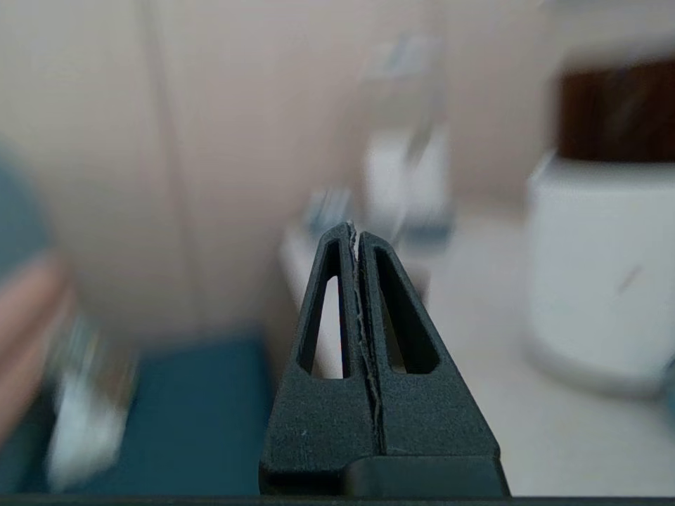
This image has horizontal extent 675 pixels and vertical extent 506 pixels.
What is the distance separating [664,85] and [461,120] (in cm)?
105.7

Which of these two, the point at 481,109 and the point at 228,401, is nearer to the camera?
the point at 228,401

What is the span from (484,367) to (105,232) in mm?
1105

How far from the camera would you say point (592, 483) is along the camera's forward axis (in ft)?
1.358

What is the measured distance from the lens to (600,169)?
0.485m

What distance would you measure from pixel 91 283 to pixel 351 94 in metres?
0.956

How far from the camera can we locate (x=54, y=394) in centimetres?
95.0

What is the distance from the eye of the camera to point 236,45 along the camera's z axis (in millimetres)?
1236

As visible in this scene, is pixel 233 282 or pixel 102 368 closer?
pixel 102 368

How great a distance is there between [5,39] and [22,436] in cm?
93.0

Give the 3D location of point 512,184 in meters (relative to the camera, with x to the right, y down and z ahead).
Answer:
(0.594, -0.233, 1.603)

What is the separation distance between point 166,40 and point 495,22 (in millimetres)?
953

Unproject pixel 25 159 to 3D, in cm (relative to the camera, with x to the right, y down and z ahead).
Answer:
(-82.0, -24.7, 115.3)

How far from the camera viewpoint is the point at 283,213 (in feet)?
4.664

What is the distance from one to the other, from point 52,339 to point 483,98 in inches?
53.81

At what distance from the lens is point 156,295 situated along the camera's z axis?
1382 mm

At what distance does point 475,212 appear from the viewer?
145.9cm

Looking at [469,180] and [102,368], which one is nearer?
[102,368]

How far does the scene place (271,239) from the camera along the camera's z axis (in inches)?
56.55

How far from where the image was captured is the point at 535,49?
146.3cm

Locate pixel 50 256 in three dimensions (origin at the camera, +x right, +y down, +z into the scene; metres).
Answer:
(-0.745, 0.010, 1.142)
